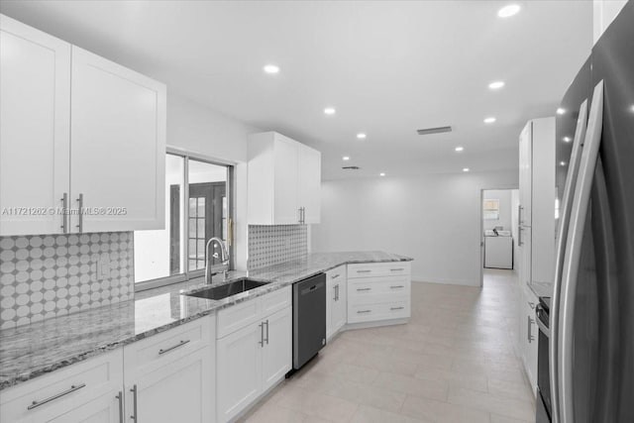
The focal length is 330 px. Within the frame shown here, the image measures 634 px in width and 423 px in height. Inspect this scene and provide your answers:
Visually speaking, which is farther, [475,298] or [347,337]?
[475,298]

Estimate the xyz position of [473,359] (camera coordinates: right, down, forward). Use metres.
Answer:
(1.63, 1.54, 3.44)

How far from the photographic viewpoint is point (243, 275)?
3275 mm

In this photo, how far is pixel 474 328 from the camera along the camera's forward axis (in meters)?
4.39

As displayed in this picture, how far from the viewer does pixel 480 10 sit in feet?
5.43

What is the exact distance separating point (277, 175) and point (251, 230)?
26.7 inches

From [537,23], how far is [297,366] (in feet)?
10.1

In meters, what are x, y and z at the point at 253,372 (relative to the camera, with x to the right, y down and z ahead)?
(-0.49, 1.23, 2.51)

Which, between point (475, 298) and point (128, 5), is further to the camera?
point (475, 298)

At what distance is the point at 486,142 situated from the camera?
4602mm

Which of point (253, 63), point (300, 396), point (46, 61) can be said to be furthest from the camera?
point (300, 396)

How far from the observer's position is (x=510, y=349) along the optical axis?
369 centimetres

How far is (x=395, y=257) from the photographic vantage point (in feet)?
15.5

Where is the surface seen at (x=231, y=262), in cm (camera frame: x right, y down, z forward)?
(-95, 56, 364)

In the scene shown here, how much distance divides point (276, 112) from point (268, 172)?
64cm

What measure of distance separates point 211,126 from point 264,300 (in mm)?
1730

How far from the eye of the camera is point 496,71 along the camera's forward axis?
7.79 ft

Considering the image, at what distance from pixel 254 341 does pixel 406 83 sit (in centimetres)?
233

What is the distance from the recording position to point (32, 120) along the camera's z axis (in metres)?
1.52

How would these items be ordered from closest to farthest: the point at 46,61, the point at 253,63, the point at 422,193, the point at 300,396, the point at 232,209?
the point at 46,61
the point at 253,63
the point at 300,396
the point at 232,209
the point at 422,193

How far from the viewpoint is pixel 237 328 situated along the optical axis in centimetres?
235

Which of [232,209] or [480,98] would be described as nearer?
[480,98]

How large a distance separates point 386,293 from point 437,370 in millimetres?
1373
